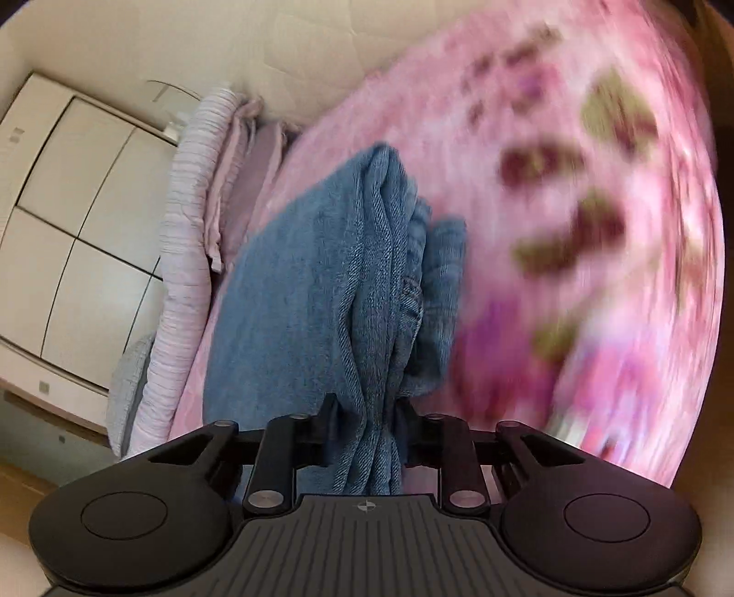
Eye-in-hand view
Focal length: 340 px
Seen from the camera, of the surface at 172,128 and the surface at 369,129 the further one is the surface at 172,128.
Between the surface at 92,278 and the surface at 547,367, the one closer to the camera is the surface at 547,367.
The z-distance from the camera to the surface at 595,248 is 13 cm.
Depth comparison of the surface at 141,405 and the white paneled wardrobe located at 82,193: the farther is the white paneled wardrobe located at 82,193.
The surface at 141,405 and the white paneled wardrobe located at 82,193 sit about 171 cm from each other.
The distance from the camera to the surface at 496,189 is 19 cm.
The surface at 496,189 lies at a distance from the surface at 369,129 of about 30 cm.
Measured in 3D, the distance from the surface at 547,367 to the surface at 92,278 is 234 cm.
